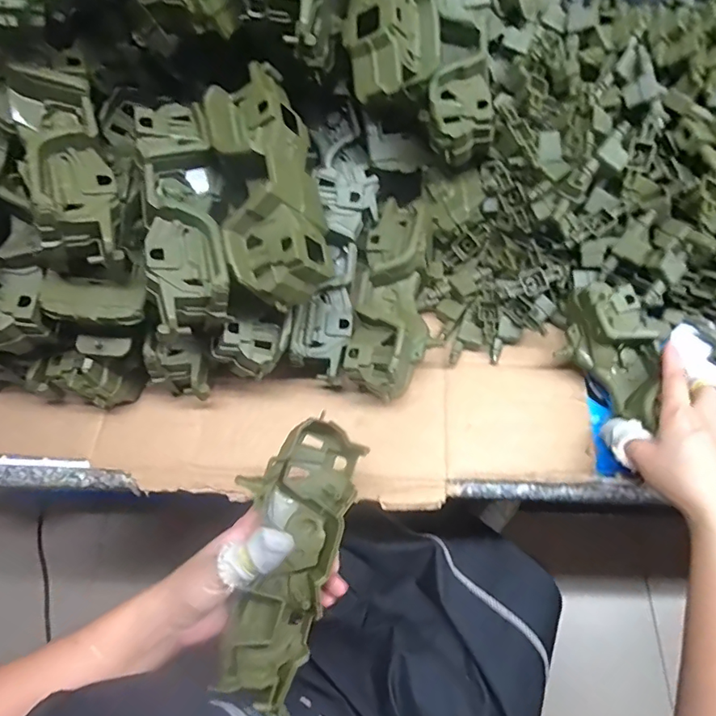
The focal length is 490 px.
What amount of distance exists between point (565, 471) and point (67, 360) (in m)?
0.441

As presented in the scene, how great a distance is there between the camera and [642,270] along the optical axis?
44.7cm

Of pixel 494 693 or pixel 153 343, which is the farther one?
pixel 494 693

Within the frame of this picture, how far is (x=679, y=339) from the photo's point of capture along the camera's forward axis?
1.586ft

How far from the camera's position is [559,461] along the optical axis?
0.429 meters

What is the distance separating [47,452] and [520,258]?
19.39 inches

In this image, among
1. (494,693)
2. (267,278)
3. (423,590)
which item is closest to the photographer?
(267,278)

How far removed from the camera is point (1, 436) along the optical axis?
0.467 meters

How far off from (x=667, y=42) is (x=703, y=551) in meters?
0.416

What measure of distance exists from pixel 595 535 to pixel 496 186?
0.813 m

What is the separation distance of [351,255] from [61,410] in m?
0.316

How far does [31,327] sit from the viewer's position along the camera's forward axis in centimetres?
37.7

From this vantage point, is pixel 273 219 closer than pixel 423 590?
Yes

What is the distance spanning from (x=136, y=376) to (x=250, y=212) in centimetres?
21.0

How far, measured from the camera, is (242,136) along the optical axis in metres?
0.375

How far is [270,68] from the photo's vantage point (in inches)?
15.60

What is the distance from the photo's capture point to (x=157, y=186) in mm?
374

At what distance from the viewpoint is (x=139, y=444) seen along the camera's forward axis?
45.4 cm

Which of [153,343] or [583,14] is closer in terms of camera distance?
[153,343]

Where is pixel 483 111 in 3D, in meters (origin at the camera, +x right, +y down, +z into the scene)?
(0.107, -0.209, 0.422)

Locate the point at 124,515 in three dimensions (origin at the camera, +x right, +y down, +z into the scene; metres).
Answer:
(-0.576, 0.388, 1.207)

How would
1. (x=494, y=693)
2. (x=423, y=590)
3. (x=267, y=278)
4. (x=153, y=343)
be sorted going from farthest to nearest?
1. (x=423, y=590)
2. (x=494, y=693)
3. (x=153, y=343)
4. (x=267, y=278)

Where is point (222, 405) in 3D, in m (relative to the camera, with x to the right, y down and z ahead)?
(-0.129, 0.045, 0.468)
